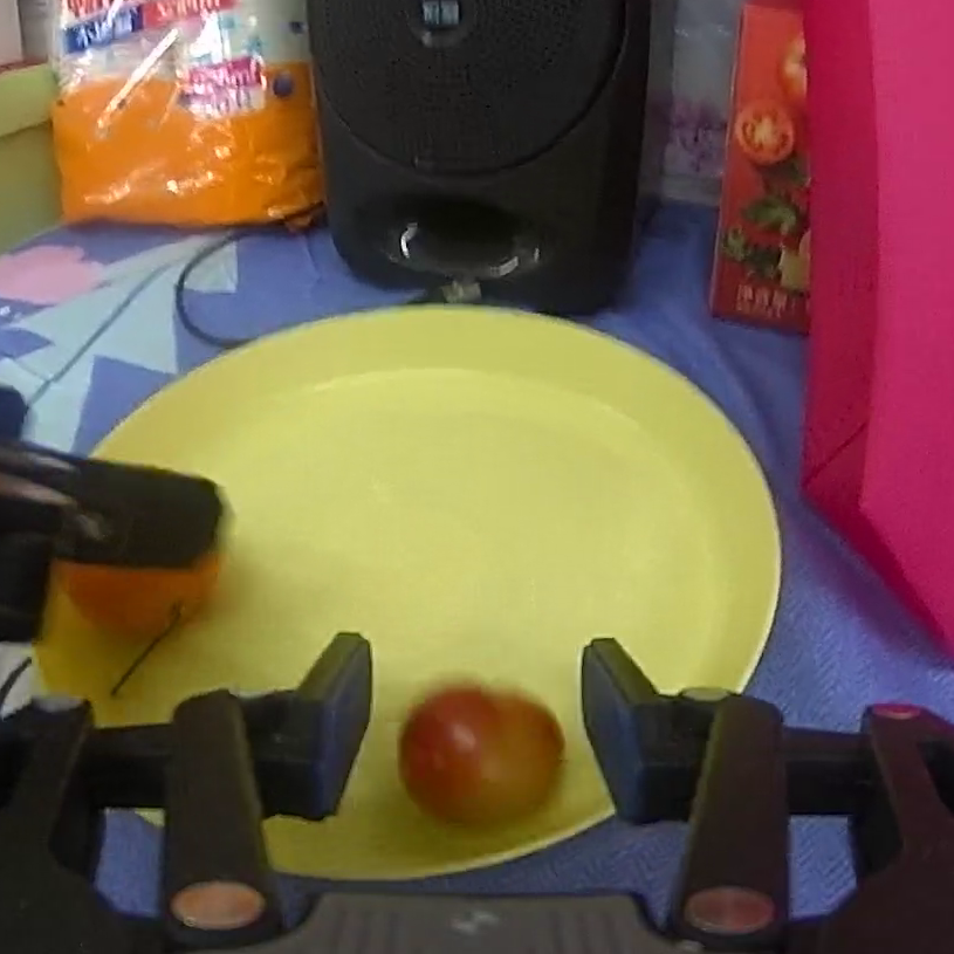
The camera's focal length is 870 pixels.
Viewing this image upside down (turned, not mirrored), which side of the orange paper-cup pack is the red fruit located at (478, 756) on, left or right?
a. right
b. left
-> b
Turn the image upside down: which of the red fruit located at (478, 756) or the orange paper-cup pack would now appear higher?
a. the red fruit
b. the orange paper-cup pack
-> a
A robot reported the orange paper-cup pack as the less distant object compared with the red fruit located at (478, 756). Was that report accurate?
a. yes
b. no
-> b
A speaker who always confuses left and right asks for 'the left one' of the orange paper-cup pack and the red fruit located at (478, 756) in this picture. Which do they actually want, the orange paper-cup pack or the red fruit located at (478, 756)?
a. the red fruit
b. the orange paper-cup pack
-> a
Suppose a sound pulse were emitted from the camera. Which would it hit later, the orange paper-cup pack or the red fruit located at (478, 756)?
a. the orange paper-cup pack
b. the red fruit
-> a
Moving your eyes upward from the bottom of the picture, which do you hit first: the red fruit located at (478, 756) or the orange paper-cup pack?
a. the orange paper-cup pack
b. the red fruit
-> b
